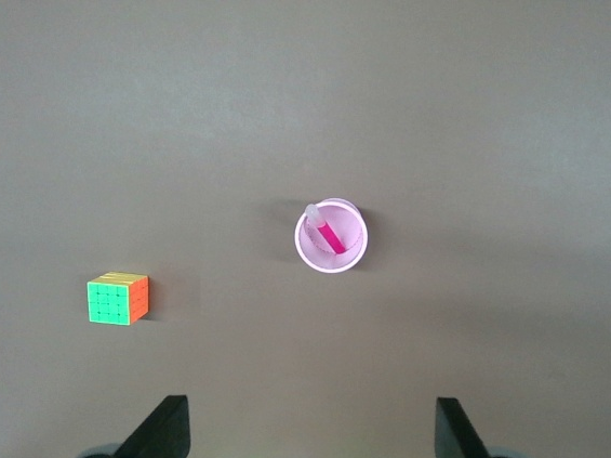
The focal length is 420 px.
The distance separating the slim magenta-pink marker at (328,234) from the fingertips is 16 inches.
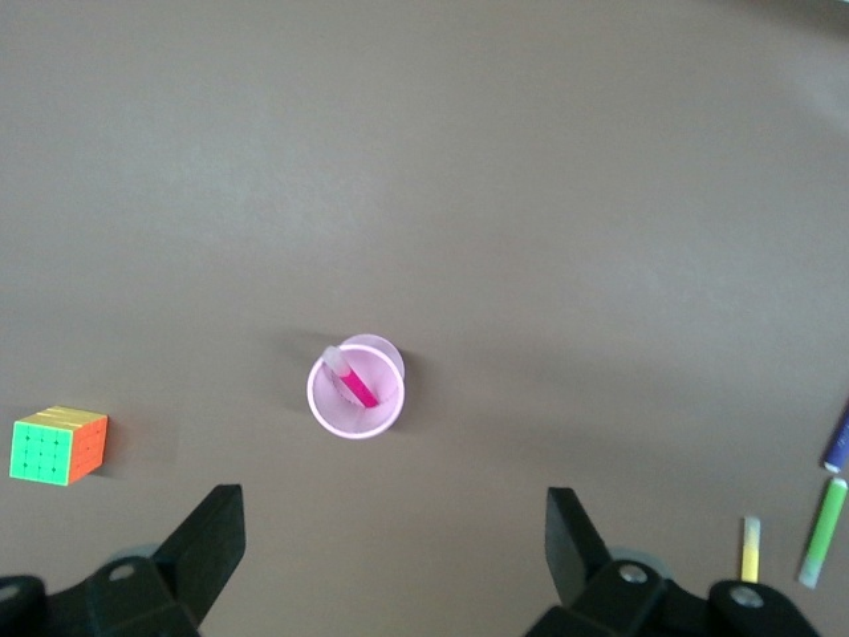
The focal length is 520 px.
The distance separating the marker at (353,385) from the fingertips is 14 inches.
